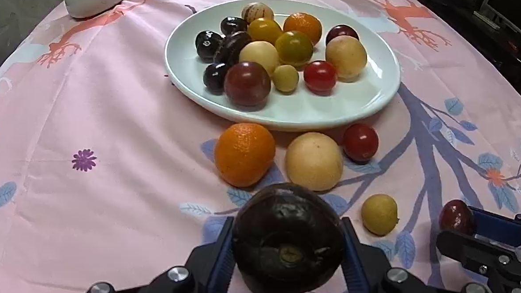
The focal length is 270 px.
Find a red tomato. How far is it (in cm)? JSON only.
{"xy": [361, 142], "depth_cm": 21.0}
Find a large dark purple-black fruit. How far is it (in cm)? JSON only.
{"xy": [287, 240], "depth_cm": 9.6}
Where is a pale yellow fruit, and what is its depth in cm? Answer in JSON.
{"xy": [313, 161], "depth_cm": 18.5}
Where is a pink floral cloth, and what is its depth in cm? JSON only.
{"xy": [88, 139], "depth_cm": 20.2}
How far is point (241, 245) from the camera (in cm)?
9.9
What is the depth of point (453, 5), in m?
0.918
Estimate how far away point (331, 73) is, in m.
0.249
